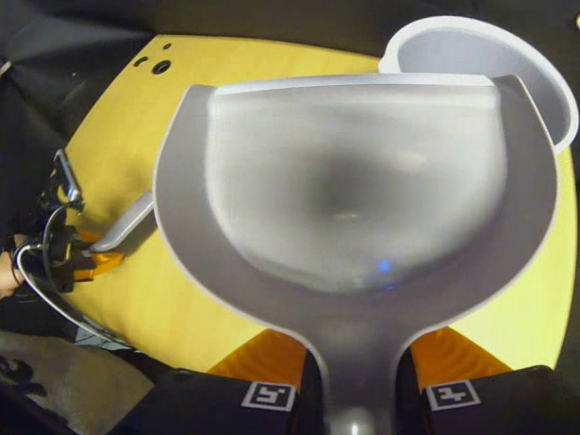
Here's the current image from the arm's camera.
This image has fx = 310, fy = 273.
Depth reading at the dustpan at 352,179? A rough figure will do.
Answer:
0.16 m
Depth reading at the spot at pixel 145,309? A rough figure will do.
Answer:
0.44 m
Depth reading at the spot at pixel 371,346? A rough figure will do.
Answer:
0.11 m
